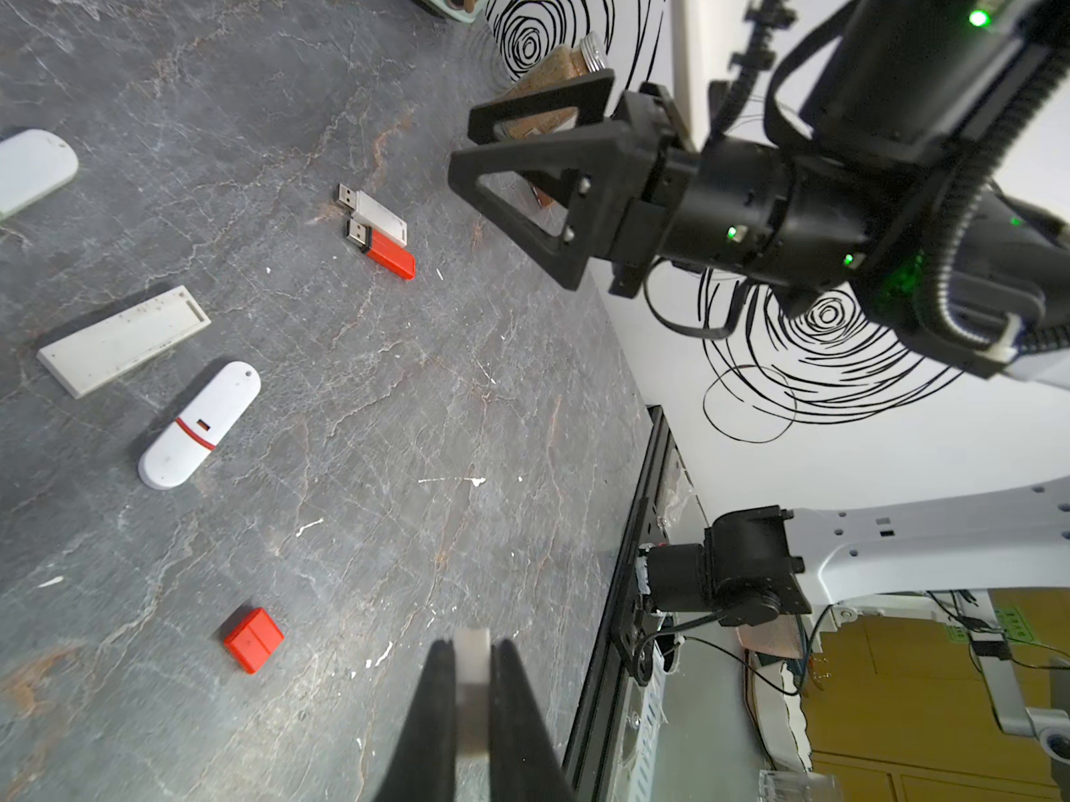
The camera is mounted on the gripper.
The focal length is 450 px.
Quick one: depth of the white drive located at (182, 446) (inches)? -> around 7 inches
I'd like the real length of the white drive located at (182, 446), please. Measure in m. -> around 0.06 metres
